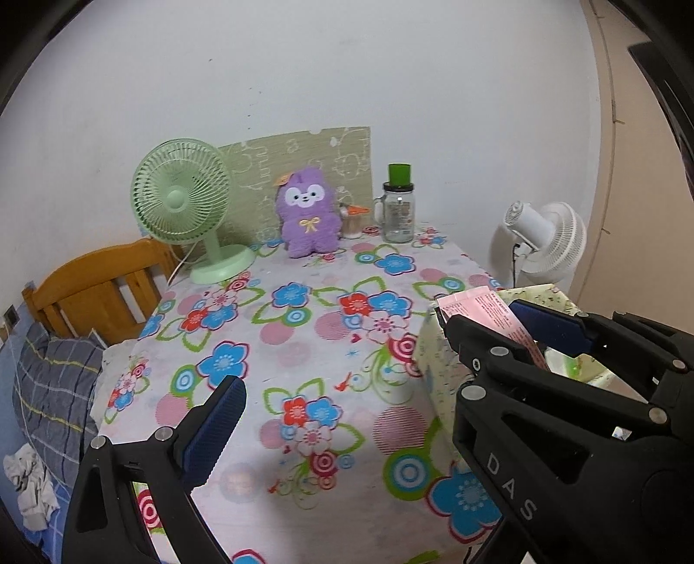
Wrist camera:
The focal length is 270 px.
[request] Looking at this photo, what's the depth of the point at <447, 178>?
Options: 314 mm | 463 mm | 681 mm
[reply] 681 mm
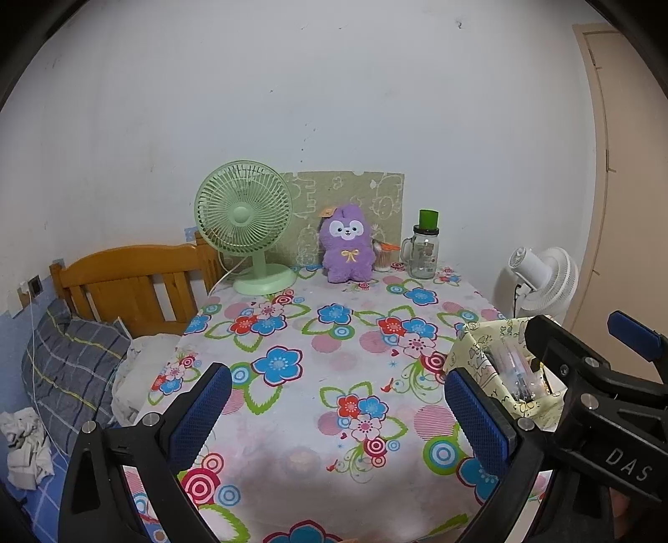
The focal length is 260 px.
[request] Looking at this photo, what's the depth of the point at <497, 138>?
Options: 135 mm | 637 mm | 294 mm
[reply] 637 mm
